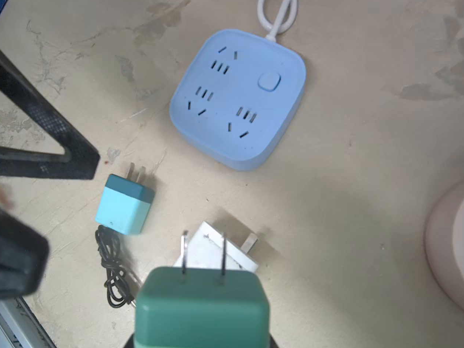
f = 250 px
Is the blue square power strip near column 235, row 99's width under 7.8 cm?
No.
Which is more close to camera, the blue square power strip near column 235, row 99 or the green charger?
The green charger.
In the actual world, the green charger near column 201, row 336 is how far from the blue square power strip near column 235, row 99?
18.0 cm.
